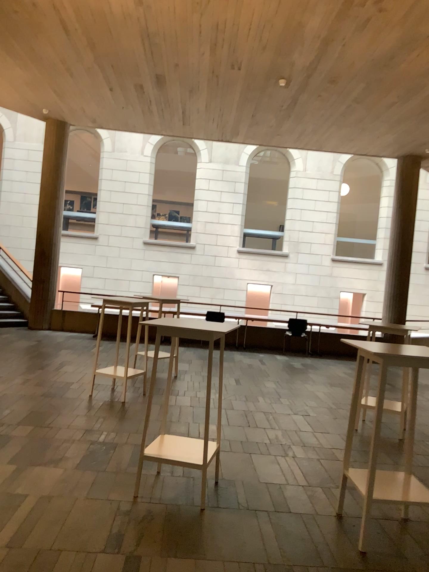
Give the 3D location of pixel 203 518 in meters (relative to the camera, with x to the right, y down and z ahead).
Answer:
(-0.08, 1.46, 2.96)

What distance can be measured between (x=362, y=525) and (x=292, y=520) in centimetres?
50

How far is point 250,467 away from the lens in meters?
3.84

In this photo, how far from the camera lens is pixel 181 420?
191 inches

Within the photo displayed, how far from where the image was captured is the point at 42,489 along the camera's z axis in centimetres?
315

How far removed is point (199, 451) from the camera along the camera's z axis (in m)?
3.34

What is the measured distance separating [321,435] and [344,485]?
1453mm

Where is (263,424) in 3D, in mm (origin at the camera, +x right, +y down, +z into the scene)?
(500, 1454, 4926)

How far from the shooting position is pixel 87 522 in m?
2.78

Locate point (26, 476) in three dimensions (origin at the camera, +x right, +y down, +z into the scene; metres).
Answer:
(-1.32, 1.34, 3.33)

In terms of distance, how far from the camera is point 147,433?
14.5 ft

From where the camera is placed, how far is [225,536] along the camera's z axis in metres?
2.79

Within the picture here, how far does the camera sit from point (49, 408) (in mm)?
4781

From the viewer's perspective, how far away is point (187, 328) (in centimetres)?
327
